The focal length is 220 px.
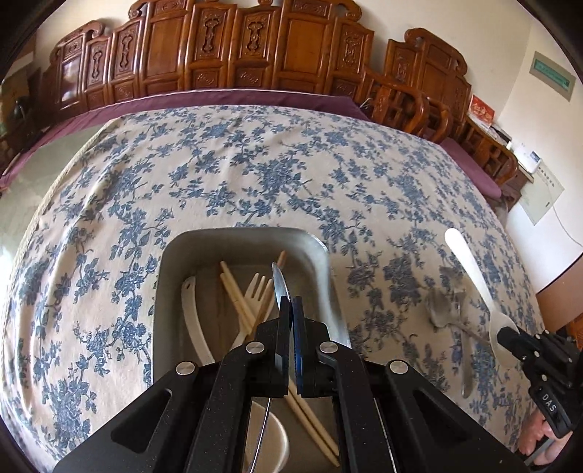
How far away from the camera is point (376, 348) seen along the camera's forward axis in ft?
0.594

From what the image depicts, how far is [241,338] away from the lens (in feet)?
0.531

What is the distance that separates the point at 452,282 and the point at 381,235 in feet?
0.403

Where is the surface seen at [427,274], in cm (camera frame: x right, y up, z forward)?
(17.0, -3.3, 24.1)

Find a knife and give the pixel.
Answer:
(280,284)

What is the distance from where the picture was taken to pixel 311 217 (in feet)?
0.853

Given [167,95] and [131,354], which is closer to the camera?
[131,354]

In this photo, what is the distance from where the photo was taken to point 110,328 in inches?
5.72

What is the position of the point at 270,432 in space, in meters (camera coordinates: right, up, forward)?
(-0.016, -0.139, 0.125)

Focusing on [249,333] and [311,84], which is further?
[311,84]

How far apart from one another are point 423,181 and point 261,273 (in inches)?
14.75

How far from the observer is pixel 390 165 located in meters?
0.379

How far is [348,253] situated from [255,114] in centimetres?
37.2

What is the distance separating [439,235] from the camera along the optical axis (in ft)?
0.950

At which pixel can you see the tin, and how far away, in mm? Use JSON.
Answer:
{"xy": [175, 255], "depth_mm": 152}

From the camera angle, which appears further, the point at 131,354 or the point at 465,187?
the point at 465,187

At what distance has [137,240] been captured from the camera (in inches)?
7.95

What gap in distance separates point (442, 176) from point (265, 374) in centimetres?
54.5

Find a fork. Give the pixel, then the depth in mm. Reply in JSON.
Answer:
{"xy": [255, 291], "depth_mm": 183}

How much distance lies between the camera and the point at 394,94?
2.200ft
